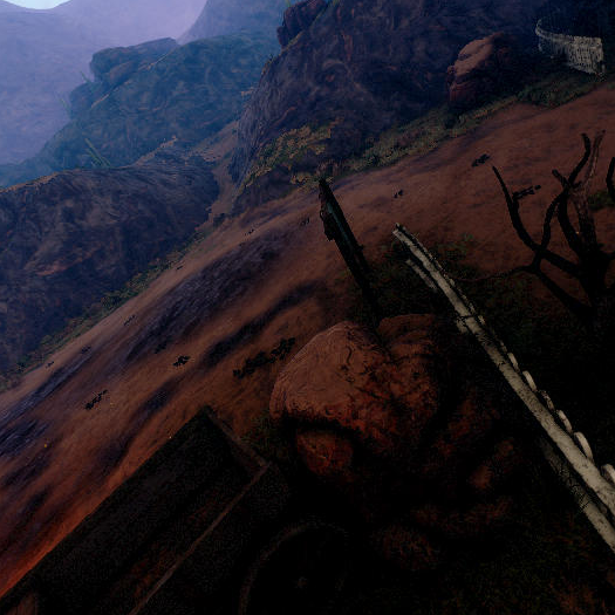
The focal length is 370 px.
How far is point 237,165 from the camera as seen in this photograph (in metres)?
36.7

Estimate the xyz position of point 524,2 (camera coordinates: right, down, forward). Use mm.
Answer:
(12435, -17429, 22829)

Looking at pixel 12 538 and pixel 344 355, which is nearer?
pixel 344 355

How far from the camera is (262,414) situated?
650cm

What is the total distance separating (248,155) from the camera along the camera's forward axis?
102 ft

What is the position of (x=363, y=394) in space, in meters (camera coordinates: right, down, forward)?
(0.46, 0.73, 3.09)

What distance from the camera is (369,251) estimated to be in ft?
32.7

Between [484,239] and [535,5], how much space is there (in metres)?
24.0

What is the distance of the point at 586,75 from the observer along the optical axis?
1252cm

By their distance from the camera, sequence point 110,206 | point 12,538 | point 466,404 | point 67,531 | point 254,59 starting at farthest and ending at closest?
point 254,59, point 110,206, point 12,538, point 67,531, point 466,404

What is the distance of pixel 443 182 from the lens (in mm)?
11361

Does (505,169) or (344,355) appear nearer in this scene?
(344,355)

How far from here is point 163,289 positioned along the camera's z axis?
20.2 m

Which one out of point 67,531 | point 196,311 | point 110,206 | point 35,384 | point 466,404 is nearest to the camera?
point 466,404

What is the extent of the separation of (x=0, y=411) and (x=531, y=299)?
21.3 meters

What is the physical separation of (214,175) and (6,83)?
69399 mm

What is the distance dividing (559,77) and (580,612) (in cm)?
1654

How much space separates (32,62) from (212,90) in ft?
178

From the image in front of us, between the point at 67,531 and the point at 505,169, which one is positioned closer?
the point at 67,531

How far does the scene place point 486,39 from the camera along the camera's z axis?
663 inches

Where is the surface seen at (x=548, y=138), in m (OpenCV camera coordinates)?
(6.14, -4.27, 9.96)

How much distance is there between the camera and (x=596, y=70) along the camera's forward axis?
11.6 m

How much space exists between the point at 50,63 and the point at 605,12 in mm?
99704
